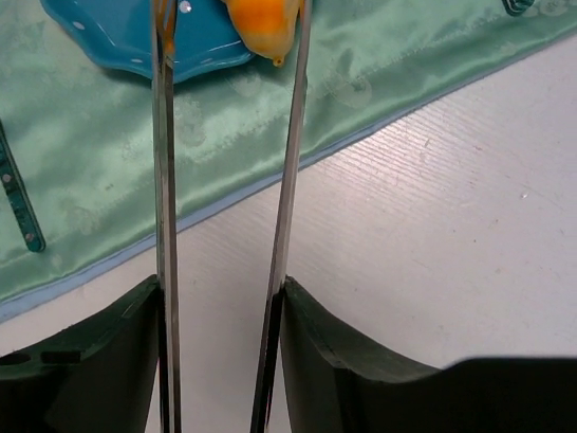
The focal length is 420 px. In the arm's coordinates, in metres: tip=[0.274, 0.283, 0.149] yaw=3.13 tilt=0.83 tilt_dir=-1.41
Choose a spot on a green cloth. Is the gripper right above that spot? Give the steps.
Green cloth: at (397, 42)
Spot straight below the gripper: (266, 249)
Gap right in the picture: about 0.079 m
Gap up in the picture: about 0.127 m
Picture right, in the arm's axes = (cos(yaw), sin(yaw)) = (cos(3.13), sin(3.13)) = (-1.000, 0.012)
Picture up, in the arm's axes = (-sin(yaw), cos(yaw)) = (-0.012, -1.000)
Move = gap right * picture right + gap up * picture up = 0.079 * (-1.000, 0.012) + 0.127 * (-0.012, -1.000) = (-0.081, -0.126) m
New position = tip + move = (0.274, 0.283) + (-0.081, -0.126) = (0.193, 0.157) m
Length of the move = sqrt((-0.081)^2 + (-0.126)^2) = 0.150 m
Lined up (within 0.02 m)? 0.150 >= 0.02, so no
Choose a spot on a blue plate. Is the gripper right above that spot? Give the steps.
Blue plate: at (104, 14)
Spot straight below the gripper: (266, 249)
Gap right in the picture: about -0.107 m
Gap up in the picture: about 0.153 m
Picture right, in the arm's axes = (cos(yaw), sin(yaw)) = (cos(3.13), sin(3.13)) = (-1.000, 0.012)
Picture up, in the arm's axes = (-sin(yaw), cos(yaw)) = (-0.012, -1.000)
Move = gap right * picture right + gap up * picture up = -0.107 * (-1.000, 0.012) + 0.153 * (-0.012, -1.000) = (0.105, -0.154) m
New position = tip + move = (0.274, 0.283) + (0.105, -0.154) = (0.379, 0.129) m
Length of the move = sqrt(0.105^2 + (-0.154)^2) = 0.186 m
Lined up (within 0.02 m)? 0.186 >= 0.02, so no
